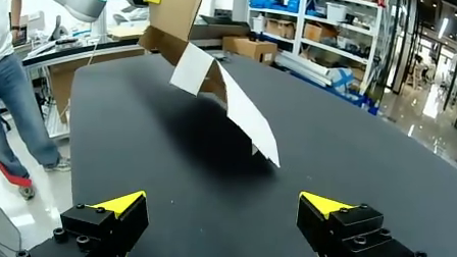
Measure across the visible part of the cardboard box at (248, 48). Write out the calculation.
True span ≈ 62.8 cm
Endpoints: (222, 42), (276, 55)
Span in the image = √((276 − 222)² + (55 − 42)²) = 56 px
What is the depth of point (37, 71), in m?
1.65
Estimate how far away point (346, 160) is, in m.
0.33
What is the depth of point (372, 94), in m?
2.24
